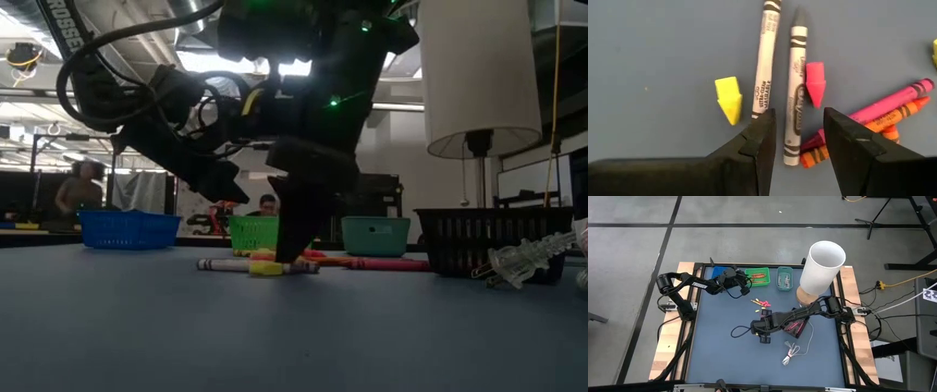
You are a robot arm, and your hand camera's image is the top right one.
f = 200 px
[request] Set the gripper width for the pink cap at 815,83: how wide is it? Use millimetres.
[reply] Around 11 millimetres across.
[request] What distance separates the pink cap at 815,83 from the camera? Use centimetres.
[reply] I'd estimate 10.6 centimetres.
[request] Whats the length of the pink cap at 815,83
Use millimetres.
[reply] I'd put the pink cap at 815,83 at 26 millimetres.
